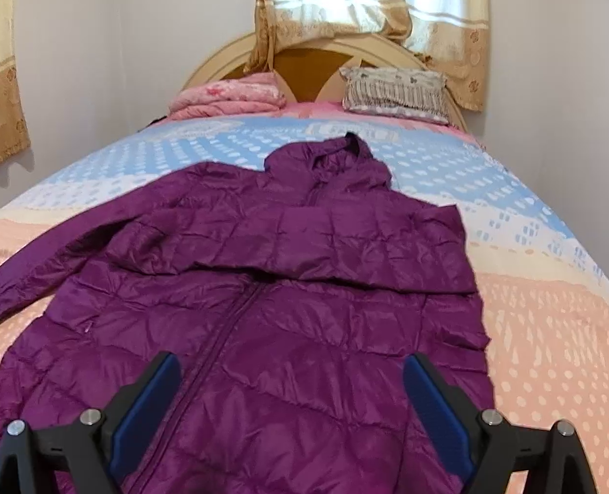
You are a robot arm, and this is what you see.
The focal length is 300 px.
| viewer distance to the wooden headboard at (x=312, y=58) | 149.5 centimeters. |
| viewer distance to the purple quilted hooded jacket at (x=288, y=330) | 22.0 centimeters. |
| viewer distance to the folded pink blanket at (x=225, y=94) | 128.4 centimeters. |
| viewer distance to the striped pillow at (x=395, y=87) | 134.3 centimeters. |
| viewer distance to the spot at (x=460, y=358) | 20.3 centimeters. |
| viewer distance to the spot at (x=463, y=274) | 27.0 centimeters. |
